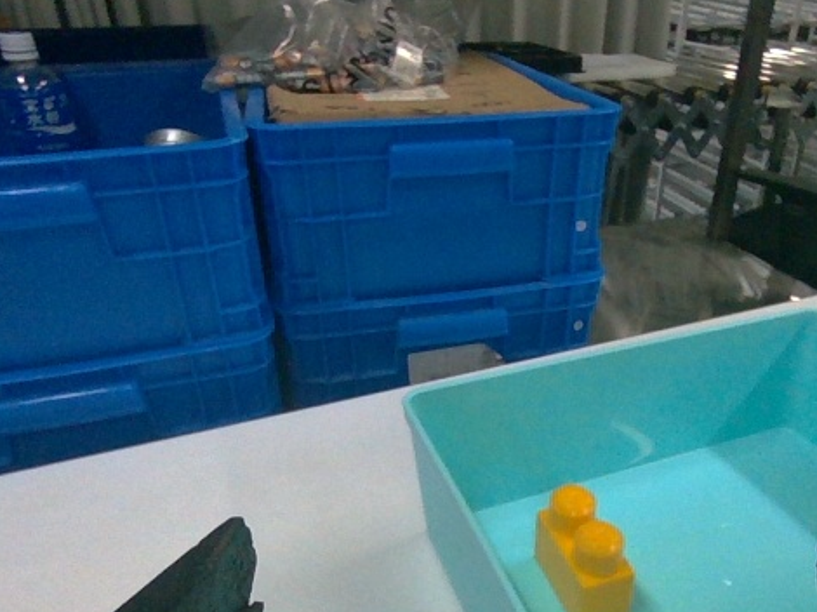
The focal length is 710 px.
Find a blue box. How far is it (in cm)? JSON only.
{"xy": [431, 204], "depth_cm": 59.9}
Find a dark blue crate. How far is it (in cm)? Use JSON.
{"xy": [39, 416], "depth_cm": 52.8}
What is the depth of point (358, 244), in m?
0.60
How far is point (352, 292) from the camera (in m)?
0.62
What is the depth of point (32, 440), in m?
0.55
